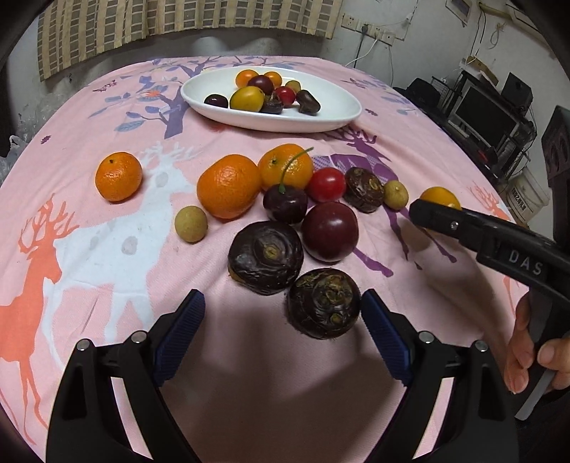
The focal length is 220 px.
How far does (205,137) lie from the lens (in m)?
0.204

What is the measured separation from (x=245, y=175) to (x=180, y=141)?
0.400 ft

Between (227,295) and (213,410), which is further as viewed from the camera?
(227,295)

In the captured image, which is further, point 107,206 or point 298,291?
point 107,206

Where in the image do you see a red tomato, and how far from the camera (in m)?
(325, 184), 0.159 m

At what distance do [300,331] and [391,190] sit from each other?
0.477 ft

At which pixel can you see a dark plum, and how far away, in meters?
(329, 232), 0.125 meters

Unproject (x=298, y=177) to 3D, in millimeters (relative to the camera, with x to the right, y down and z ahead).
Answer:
(11, -40, 151)

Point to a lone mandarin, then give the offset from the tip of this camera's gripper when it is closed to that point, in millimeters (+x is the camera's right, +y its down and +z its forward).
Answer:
(118,176), offset (-128, -80, 2)

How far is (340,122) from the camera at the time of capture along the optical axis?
21.3 cm

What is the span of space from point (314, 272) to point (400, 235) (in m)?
0.101

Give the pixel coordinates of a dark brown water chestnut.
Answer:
[323,308]

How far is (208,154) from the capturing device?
0.185 metres

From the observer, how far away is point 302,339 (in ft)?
0.372

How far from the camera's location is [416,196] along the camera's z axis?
0.210 metres

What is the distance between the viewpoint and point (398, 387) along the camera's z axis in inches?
3.86

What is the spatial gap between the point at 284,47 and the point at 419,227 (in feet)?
3.493

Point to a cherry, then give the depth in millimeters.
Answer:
(285, 203), 135 millimeters

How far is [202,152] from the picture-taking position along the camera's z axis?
0.187 m

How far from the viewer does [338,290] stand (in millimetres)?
114

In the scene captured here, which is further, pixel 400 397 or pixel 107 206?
pixel 107 206

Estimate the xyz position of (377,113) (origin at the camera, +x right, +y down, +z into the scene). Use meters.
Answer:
(0.180, -0.230, 0.342)
